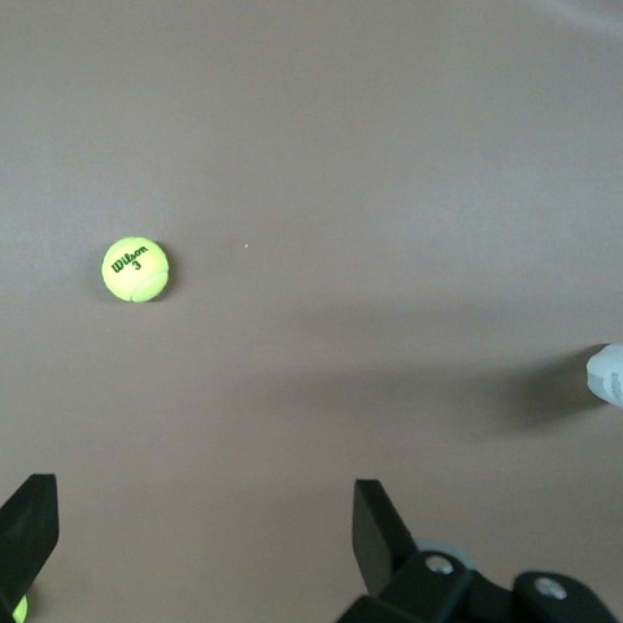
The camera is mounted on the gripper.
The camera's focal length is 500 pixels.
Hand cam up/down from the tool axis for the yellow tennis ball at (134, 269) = up
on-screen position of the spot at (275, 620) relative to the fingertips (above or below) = below
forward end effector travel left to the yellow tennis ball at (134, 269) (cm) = 35.1
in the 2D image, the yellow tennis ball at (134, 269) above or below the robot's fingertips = above
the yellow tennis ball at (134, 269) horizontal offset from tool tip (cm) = 9.4 left
